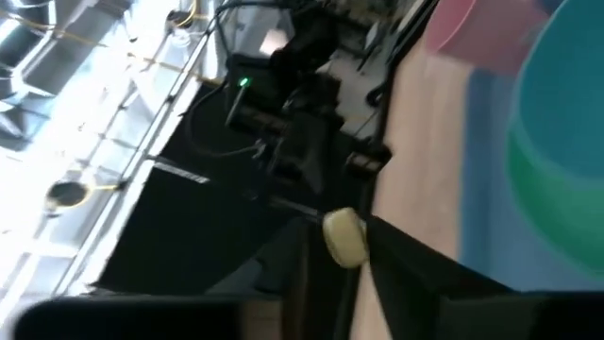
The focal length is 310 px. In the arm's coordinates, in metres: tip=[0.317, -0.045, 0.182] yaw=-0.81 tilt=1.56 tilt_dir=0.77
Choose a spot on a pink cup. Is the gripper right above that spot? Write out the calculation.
Pink cup: pixel (481, 31)
Where the gripper would land: (335, 227)
Error right in the picture ≈ 0.134 m
Error up in the picture ≈ 0.202 m
Picture right, in the arm's axes = (cos(yaw), sin(yaw)) = (cos(-0.81), sin(-0.81)) = (0.689, -0.724)
Picture up, in the arm's axes = (-sin(yaw), cos(yaw)) = (0.724, 0.689)
Move = error right × picture right + error up × picture up = 0.134 × (0.689, -0.724) + 0.202 × (0.724, 0.689) = (0.239, 0.042) m
Target = tip + move = (0.317, -0.045) + (0.239, 0.042) = (0.556, -0.003) m
Length of the move = √(0.239² + 0.042²) = 0.243 m
Lined up (within 0.02 m)? 0.243 ≥ 0.02, so no
